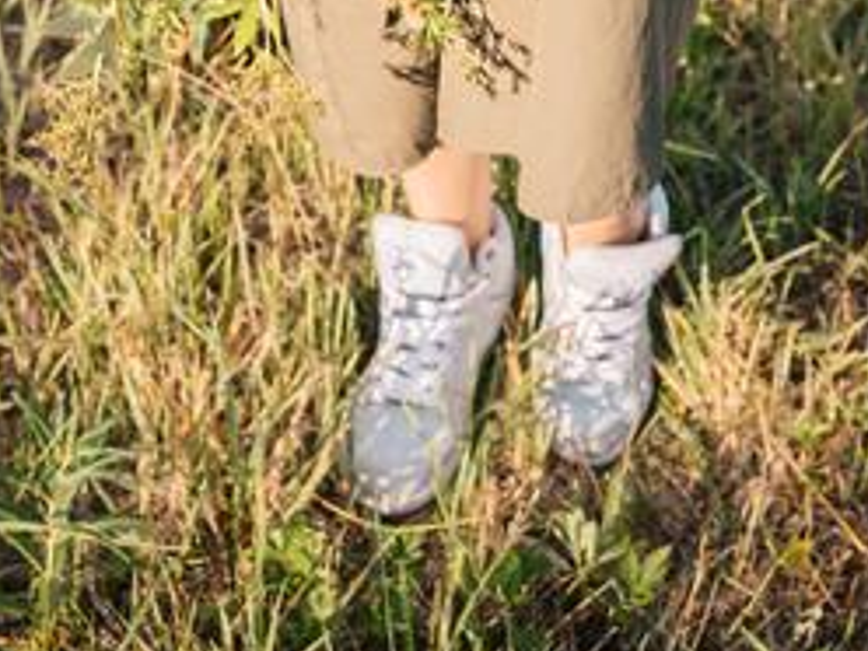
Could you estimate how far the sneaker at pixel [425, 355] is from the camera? 75.6 inches
